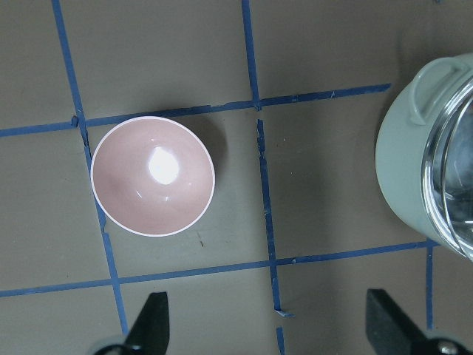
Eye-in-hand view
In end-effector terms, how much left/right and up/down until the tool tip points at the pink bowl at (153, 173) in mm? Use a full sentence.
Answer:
The gripper is lined up with the pink bowl once it moves 130 mm left and 32 mm up.
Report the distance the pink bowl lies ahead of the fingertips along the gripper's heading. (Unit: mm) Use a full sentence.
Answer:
Looking down the gripper's axis, the fingertips are behind the pink bowl by 317 mm.
